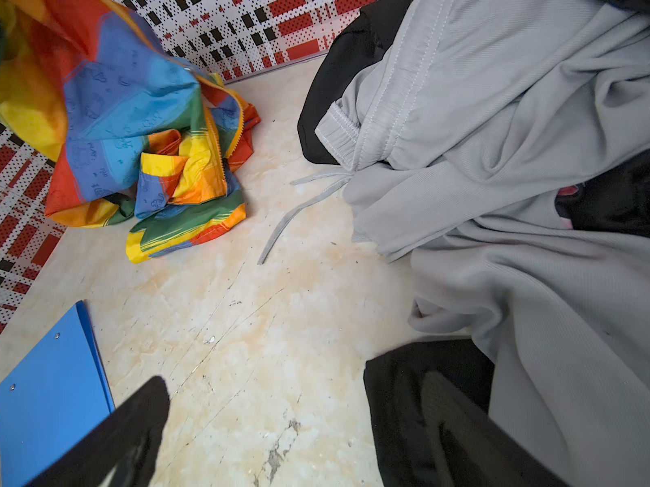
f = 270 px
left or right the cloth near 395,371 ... Right.
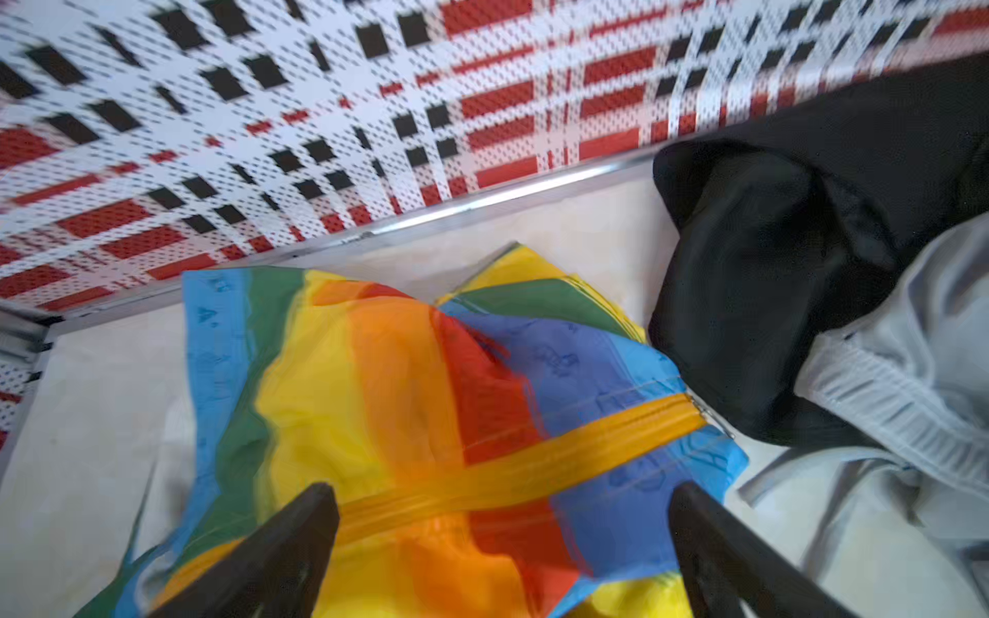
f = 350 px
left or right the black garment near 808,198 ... Right.
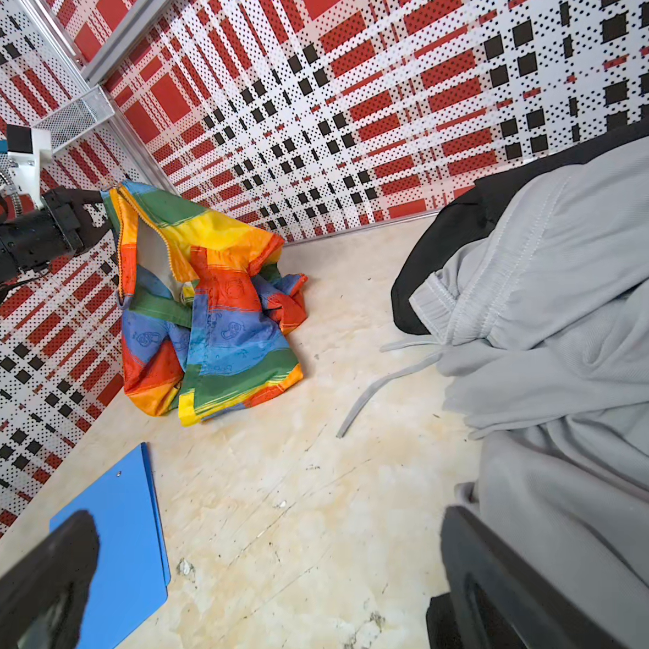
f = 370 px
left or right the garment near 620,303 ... Right.
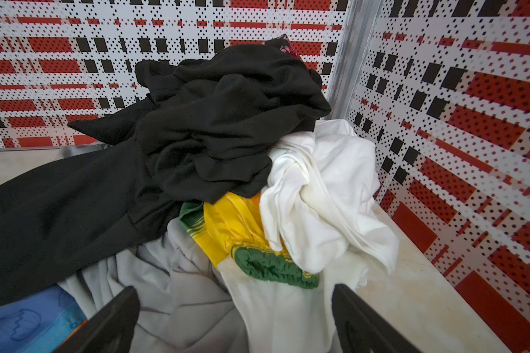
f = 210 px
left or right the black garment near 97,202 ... Left.
